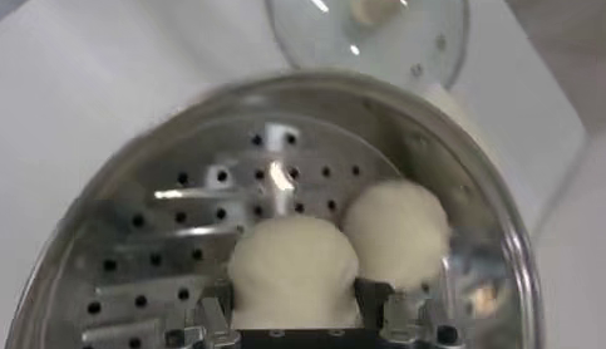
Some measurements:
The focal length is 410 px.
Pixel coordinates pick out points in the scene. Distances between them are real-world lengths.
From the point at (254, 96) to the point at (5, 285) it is 0.278 m.
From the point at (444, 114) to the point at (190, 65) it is 0.263 m.
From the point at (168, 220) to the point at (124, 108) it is 0.182 m.
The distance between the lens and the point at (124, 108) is 0.373 m.
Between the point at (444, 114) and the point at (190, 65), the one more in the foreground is the point at (444, 114).
